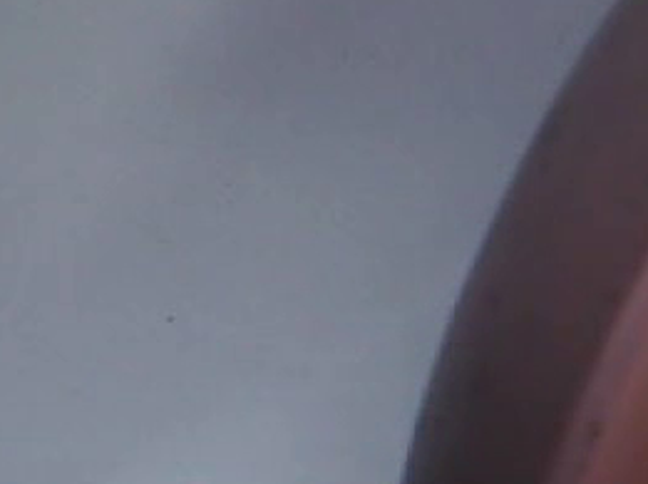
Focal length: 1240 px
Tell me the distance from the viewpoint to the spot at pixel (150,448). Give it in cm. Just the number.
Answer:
29.0
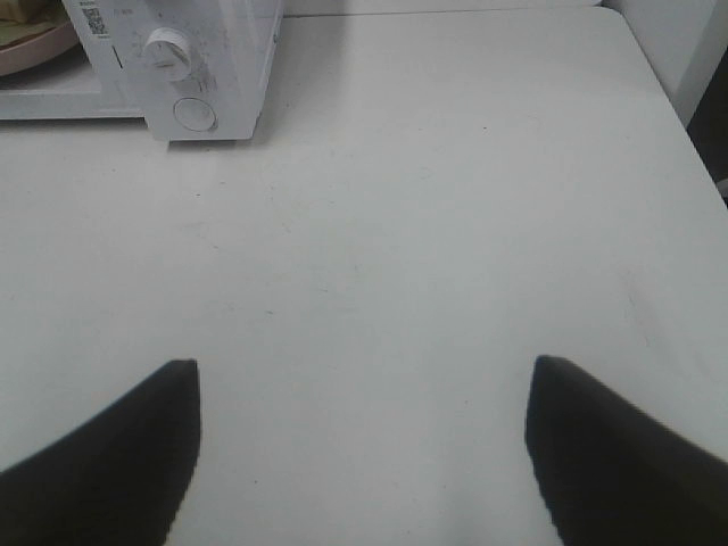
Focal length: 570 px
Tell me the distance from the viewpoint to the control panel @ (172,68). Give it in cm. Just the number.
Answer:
44.6
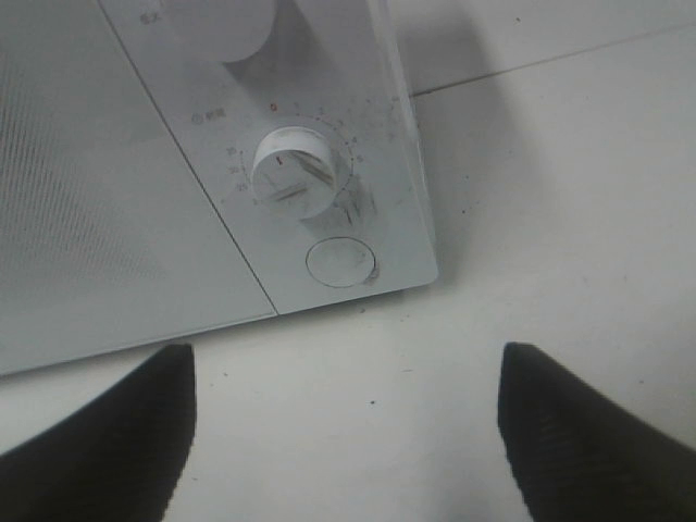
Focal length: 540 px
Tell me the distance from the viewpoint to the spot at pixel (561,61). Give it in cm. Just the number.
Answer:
45.9
